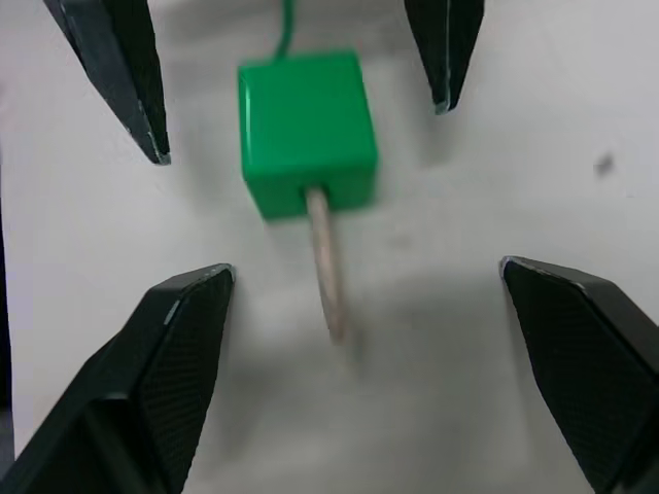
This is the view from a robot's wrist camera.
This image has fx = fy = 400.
Camera distance of the point at <442, 139>?

116 mm.

What depth does the camera see the point at <512, 262> at?

99 mm.

Estimate the real-world distance between the point at <312, 318> and the point at <512, 262>.

51 mm.

Please report the distance between the lens and the point at <312, 318>.

102 mm.

What's the spatial distance between the point at <369, 354> and the point at <372, 390>?

8 mm.

